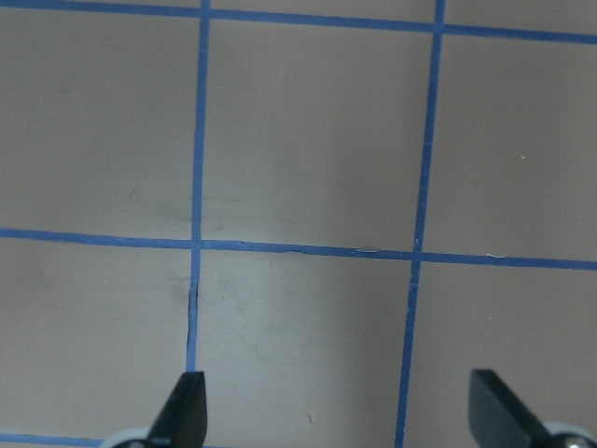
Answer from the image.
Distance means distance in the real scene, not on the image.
pixel (467, 203) distance from pixel (479, 95) ... 4.4 in
measured depth of pixel (536, 143) ... 18.0 in
pixel (394, 87) → pixel (293, 285) length ... 9.3 in
distance from camera to pixel (293, 285) ... 18.7 in
